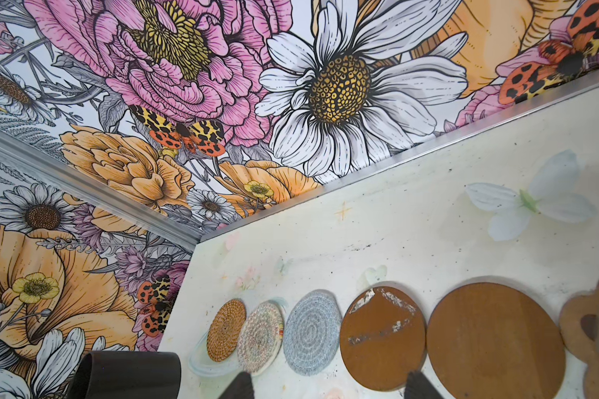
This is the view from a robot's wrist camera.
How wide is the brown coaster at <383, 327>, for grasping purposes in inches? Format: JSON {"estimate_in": 4.2}
